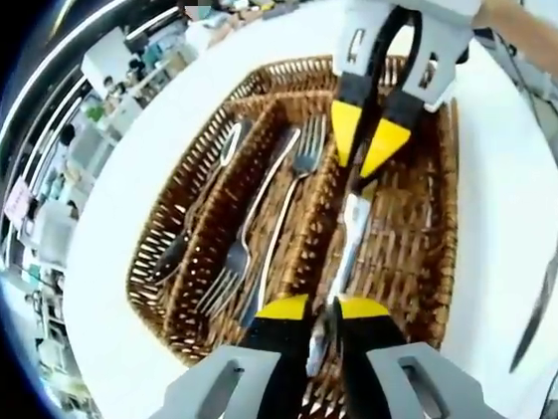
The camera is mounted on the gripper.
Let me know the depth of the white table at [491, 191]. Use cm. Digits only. 11
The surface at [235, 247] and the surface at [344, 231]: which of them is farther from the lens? surface at [235, 247]
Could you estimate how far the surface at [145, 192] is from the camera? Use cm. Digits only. 32
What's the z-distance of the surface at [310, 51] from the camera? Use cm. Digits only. 35
